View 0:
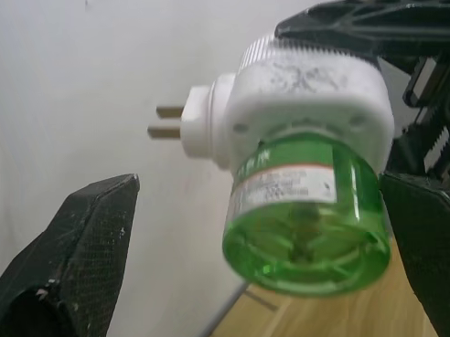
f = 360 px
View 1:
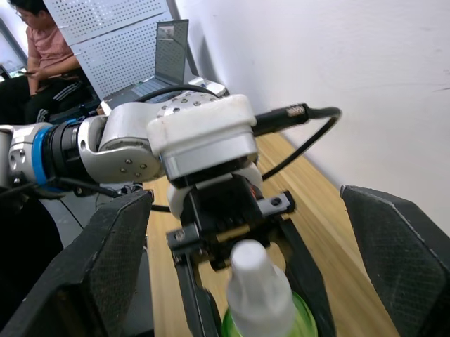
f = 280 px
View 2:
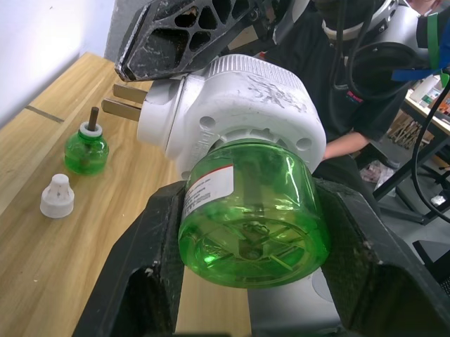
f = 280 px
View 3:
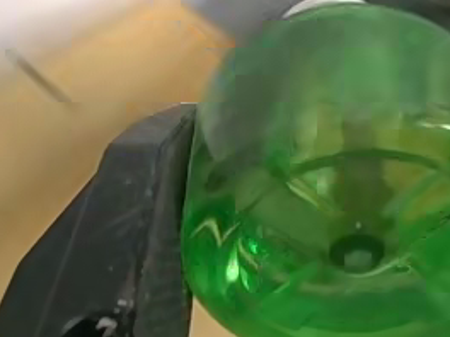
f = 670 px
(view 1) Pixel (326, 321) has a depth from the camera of 12.0 centimetres.
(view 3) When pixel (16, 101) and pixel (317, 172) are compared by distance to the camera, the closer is pixel (317, 172).
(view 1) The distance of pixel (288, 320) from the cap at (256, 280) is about 2.4 centimetres.
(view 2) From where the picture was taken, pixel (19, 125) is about 30.3 centimetres away.
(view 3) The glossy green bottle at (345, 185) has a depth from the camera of 7.2 centimetres.
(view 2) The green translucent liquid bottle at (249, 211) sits 6.6 centimetres from the camera.
